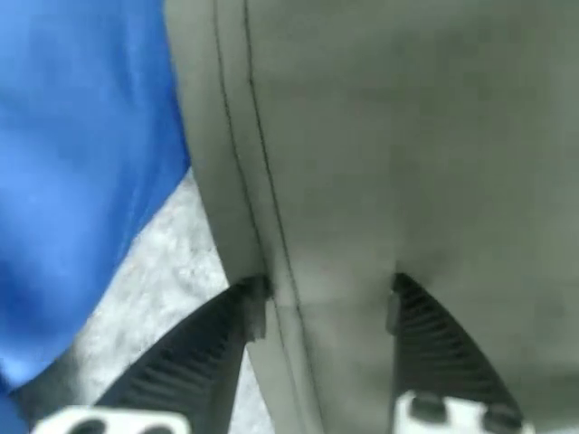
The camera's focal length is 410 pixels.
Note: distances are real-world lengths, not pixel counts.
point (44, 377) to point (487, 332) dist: 153 mm
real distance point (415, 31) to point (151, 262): 100 mm
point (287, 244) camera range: 123 mm
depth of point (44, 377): 145 mm
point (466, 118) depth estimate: 110 mm
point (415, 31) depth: 100 mm
